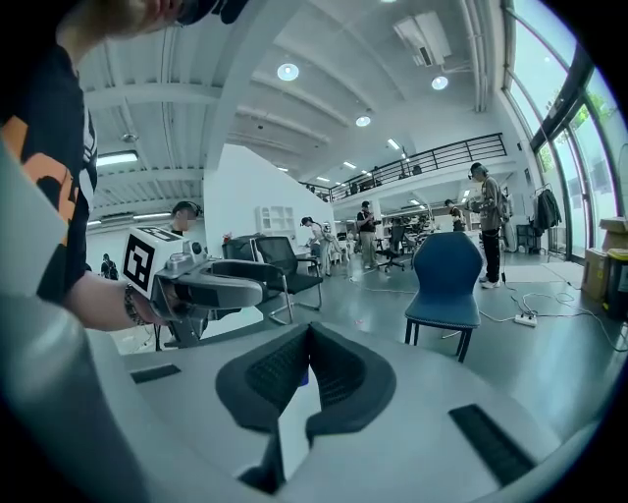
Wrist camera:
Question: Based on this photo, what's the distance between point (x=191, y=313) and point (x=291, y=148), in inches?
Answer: 341.7 inches

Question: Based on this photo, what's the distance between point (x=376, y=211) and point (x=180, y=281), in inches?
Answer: 264.8 inches

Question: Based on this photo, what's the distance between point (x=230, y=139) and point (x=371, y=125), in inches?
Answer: 256.6 inches

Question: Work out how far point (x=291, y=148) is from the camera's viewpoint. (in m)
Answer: 6.940 meters

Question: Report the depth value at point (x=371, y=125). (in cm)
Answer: 542.6 centimeters

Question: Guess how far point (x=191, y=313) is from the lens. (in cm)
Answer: 15.4 centimeters

